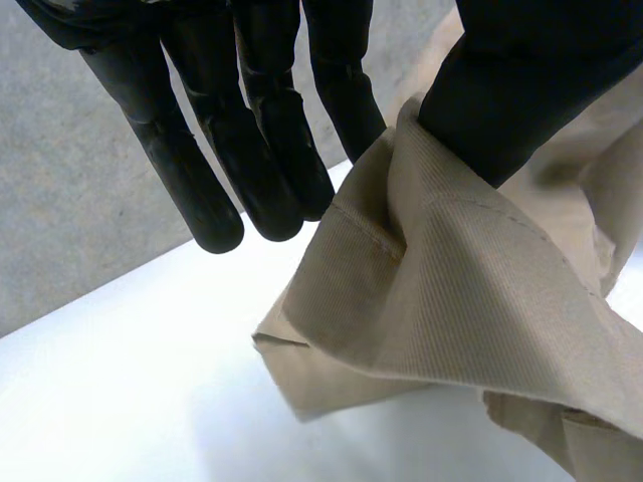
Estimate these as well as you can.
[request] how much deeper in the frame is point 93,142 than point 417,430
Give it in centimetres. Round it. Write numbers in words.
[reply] twenty-nine centimetres
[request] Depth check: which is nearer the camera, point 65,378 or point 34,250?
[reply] point 65,378
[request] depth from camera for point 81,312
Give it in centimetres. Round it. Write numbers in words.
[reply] sixty-two centimetres
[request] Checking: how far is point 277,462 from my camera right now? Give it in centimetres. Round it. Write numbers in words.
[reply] thirty-one centimetres
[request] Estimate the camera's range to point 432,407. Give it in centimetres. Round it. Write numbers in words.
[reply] thirty-four centimetres
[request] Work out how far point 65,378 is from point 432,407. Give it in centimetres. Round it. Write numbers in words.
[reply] forty-four centimetres
